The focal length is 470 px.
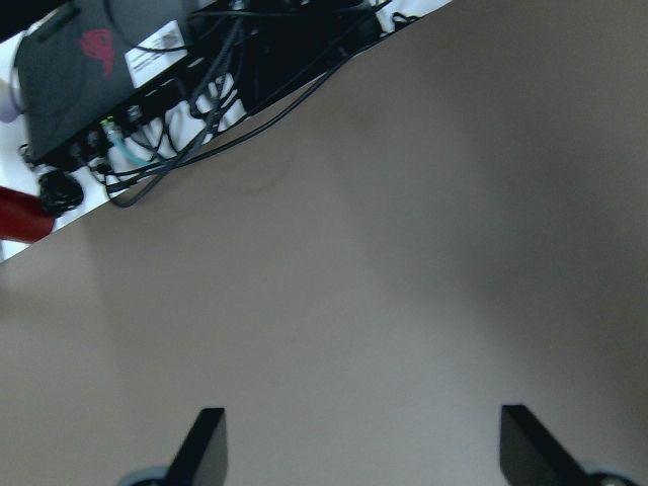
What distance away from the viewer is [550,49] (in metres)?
0.400

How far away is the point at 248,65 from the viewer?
51.5cm

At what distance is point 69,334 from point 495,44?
541 mm

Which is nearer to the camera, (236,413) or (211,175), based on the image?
(236,413)

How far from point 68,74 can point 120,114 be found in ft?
0.383

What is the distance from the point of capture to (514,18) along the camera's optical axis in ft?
1.368

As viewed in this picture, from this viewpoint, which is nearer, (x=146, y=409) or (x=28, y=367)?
(x=146, y=409)

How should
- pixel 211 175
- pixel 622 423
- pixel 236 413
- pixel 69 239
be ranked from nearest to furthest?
pixel 622 423, pixel 236 413, pixel 211 175, pixel 69 239

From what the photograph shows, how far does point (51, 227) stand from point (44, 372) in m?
0.179

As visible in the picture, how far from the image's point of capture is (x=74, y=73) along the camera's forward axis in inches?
22.91

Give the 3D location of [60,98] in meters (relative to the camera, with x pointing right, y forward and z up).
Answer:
(-0.328, 0.583, 0.182)

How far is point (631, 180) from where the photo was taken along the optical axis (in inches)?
14.07

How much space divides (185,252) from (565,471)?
0.449 metres

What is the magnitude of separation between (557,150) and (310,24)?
0.278m

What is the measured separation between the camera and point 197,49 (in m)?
0.502

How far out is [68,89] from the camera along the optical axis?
58.0 centimetres

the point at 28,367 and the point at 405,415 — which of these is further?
the point at 28,367

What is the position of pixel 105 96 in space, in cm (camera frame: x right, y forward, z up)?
(-25.3, 54.5, 17.2)

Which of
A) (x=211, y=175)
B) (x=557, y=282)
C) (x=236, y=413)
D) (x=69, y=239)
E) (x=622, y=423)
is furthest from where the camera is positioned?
(x=69, y=239)

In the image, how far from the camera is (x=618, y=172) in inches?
14.24

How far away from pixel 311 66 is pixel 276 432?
1.194 ft

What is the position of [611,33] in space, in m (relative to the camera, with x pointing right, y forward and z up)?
(0.237, 0.385, 0.174)

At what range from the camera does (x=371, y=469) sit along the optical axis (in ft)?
1.276
